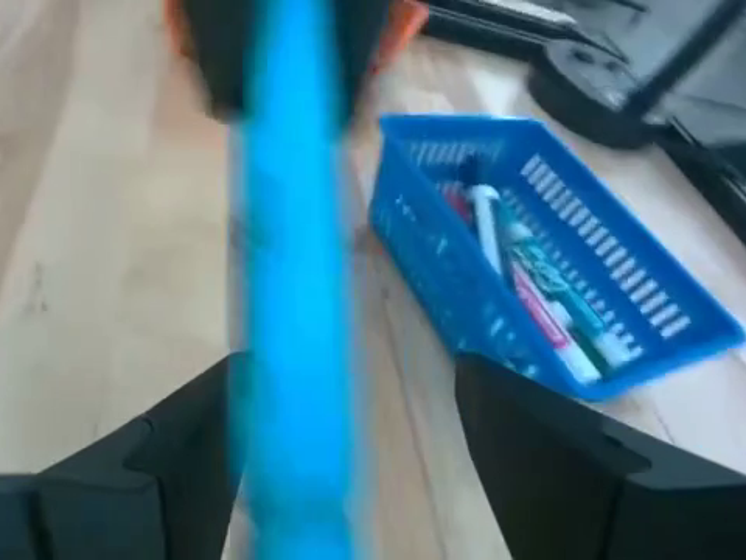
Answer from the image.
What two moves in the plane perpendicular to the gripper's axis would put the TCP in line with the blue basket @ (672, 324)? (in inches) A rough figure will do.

It's 6 in to the right and 2 in down.

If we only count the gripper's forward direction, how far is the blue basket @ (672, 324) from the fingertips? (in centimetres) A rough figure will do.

12 cm.

